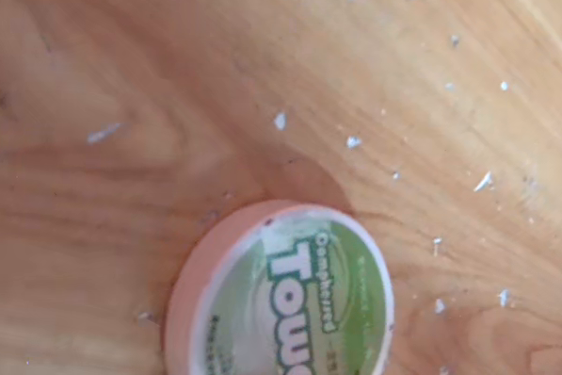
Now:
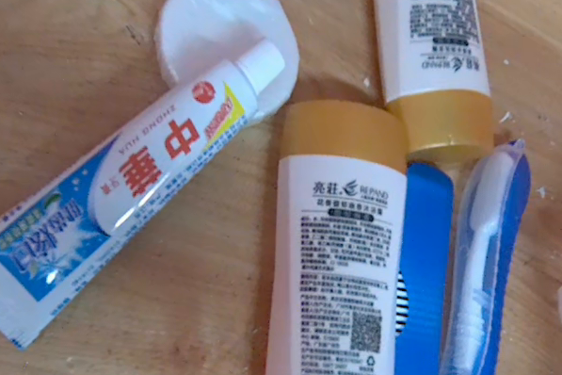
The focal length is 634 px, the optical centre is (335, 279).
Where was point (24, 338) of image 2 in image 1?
out of view
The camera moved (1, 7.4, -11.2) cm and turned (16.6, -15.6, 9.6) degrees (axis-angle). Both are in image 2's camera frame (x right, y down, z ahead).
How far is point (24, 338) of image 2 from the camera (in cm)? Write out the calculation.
Match in image 1: out of view, so can't triangulate
Depth ≈ 16.9 cm
